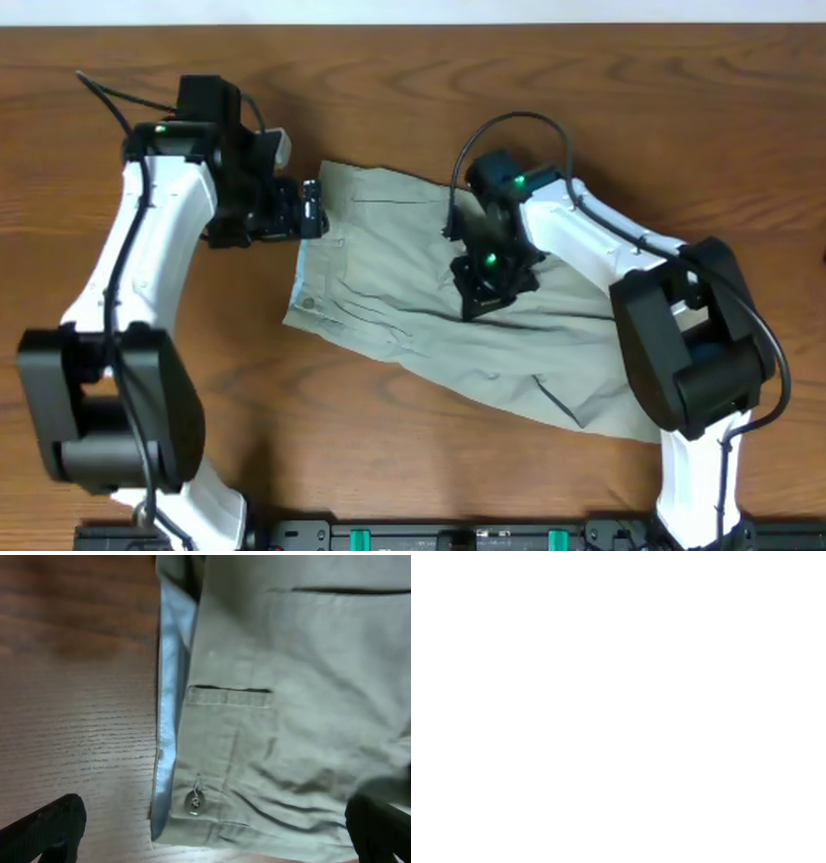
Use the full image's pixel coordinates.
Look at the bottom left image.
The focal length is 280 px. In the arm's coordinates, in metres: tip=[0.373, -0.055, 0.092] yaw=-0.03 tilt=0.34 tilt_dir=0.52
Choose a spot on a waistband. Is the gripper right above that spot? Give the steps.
Waistband: pixel (170, 709)
Where the gripper would land: (171, 716)
Error right in the picture ≈ 0.000 m
Error up in the picture ≈ 0.005 m
Picture right, in the arm's axes = (cos(yaw), sin(yaw)) = (cos(-0.03), sin(-0.03)) = (1.000, -0.030)
Picture up, in the arm's axes = (-sin(yaw), cos(yaw)) = (0.030, 1.000)
Move = error right * picture right + error up * picture up = 0.000 * (1.000, -0.030) + 0.005 * (0.030, 1.000) = (0.000, 0.005) m
Target = tip + move = (0.373, -0.055) + (0.000, 0.005) = (0.373, -0.050) m
Distance to move = sqrt(0.000^2 + 0.005^2) = 0.005 m
Lined up (within 0.02 m)? 0.005 < 0.02, so yes
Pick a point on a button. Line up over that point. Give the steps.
Button: pixel (194, 804)
Where the gripper would land: (171, 716)
Error right in the picture ≈ 0.015 m
Error up in the picture ≈ -0.075 m
Picture right, in the arm's axes = (cos(yaw), sin(yaw)) = (cos(-0.03), sin(-0.03)) = (1.000, -0.030)
Picture up, in the arm's axes = (-sin(yaw), cos(yaw)) = (0.030, 1.000)
Move = error right * picture right + error up * picture up = 0.015 * (1.000, -0.030) + (-0.075) * (0.030, 1.000) = (0.013, -0.075) m
Target = tip + move = (0.373, -0.055) + (0.013, -0.075) = (0.386, -0.130) m
Distance to move = sqrt(0.013^2 + (-0.075)^2) = 0.076 m
Lined up already (within 0.02 m)? 0.076 >= 0.02, so no
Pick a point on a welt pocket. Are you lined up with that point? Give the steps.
Welt pocket: pixel (231, 692)
Where the gripper would land: (171, 716)
Error right in the picture ≈ 0.043 m
Error up in the picture ≈ 0.014 m
Picture right, in the arm's axes = (cos(yaw), sin(yaw)) = (cos(-0.03), sin(-0.03)) = (1.000, -0.030)
Picture up, in the arm's axes = (-sin(yaw), cos(yaw)) = (0.030, 1.000)
Move = error right * picture right + error up * picture up = 0.043 * (1.000, -0.030) + 0.014 * (0.030, 1.000) = (0.043, 0.013) m
Target = tip + move = (0.373, -0.055) + (0.043, 0.013) = (0.416, -0.042) m
Distance to move = sqrt(0.043^2 + 0.013^2) = 0.045 m
Lined up (within 0.02 m)? 0.045 >= 0.02, so no
